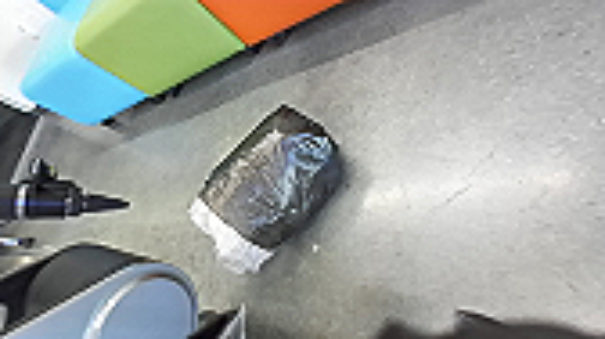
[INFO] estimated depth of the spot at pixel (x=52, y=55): 1325 mm
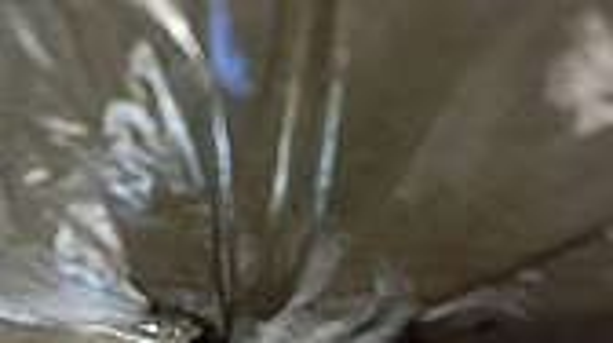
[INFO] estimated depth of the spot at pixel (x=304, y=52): 64 mm
